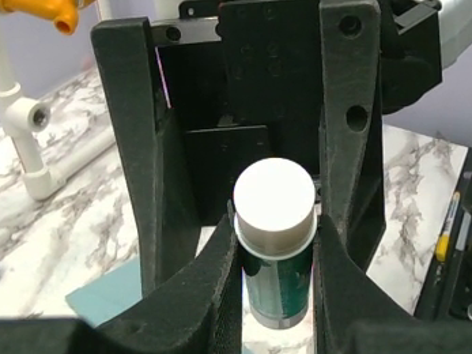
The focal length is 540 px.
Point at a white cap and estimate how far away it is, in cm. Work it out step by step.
Position in the image: (275, 192)
Endpoints: (273, 158), (277, 256)
Size in the image = √((277 − 273)² + (256 − 158)²) = 98 px
Physical size ≈ 2.1 cm
Distance from the camera = focal length × physical size ÷ size in the image = 540 × 2.1 ÷ 98 = 11.6 cm
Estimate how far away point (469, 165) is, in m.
0.85
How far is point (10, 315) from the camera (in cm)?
58.1
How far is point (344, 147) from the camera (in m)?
0.19
